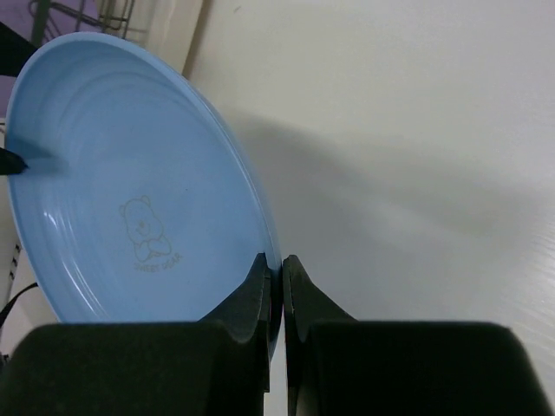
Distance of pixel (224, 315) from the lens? about 0.082 metres
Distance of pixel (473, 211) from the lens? about 0.223 metres
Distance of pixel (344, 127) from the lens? about 0.279 metres
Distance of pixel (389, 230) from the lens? about 0.254 metres
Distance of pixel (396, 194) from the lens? about 0.252 metres
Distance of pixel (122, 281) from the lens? about 0.205 metres
